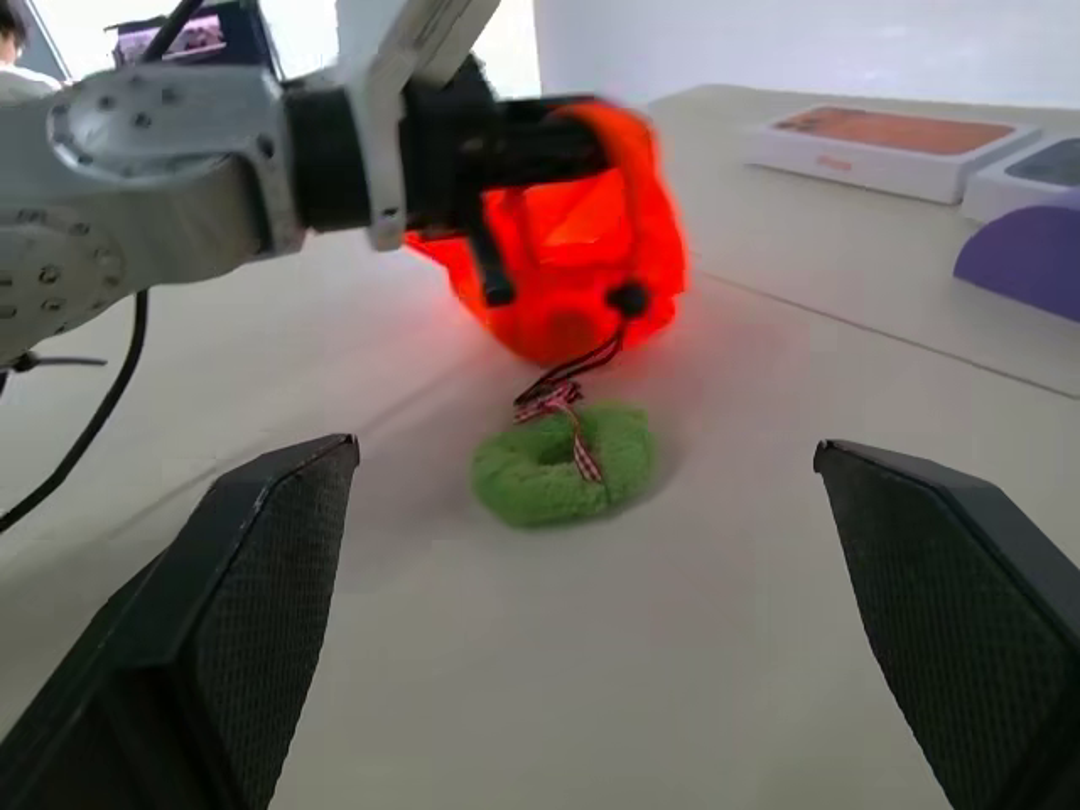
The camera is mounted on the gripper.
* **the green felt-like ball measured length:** 7.0 centimetres
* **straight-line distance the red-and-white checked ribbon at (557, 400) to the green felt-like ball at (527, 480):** 4.7 centimetres
